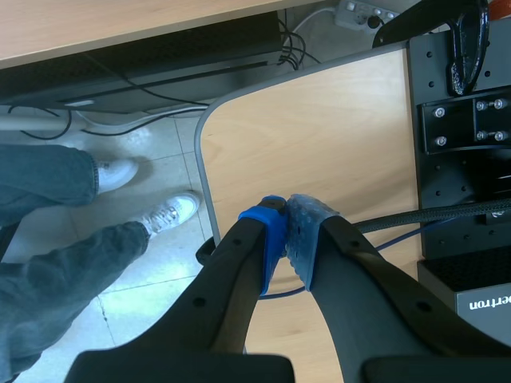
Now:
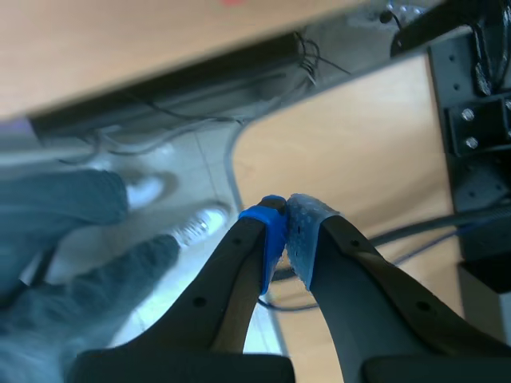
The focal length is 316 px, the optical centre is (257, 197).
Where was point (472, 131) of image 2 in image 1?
[443, 130]
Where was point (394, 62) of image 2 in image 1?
[373, 52]
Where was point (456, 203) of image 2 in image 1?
[422, 201]
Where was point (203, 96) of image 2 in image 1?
[181, 77]
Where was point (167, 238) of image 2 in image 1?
[136, 226]
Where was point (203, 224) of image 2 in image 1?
[173, 212]
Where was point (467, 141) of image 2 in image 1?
[437, 140]
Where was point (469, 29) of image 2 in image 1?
[447, 27]
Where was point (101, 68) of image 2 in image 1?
[67, 27]
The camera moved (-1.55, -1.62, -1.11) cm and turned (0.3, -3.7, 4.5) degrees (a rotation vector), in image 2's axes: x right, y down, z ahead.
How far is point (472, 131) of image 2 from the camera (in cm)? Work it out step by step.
In image 1: (443, 130)
Lens distortion: small
With the camera's turn undone = (443, 130) rotated by (-0.3, 3.7, -4.5) degrees = (465, 113)
Shift in y = 113 - 131 = -18 px
Pixels from centre = 113 - 197 = -84 px
Depth = (focal length × move down - pixels from centre × move ahead) / shift = (316 × (-1.62) - (-84) × (-1.11)) / (-18) = (-511.92 - 93.24) / (-18) = -605.16 / (-18) = 33.6 cm
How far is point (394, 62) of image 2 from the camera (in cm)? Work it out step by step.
In image 1: (373, 52)
Lens distortion: small
With the camera's turn undone = (373, 52) rotated by (-0.3, 3.7, -4.5) degrees = (384, 41)
Shift in y = 41 - 62 = -21 px
Pixels from centre = 41 - 197 = -156 px
Depth = (focal length × move down - pixels from centre × move ahead) / shift = (316 × (-1.62) - (-156) × (-1.11)) / (-21) = (-511.92 - 173.16) / (-21) = -685.08 / (-21) = 32.6 cm
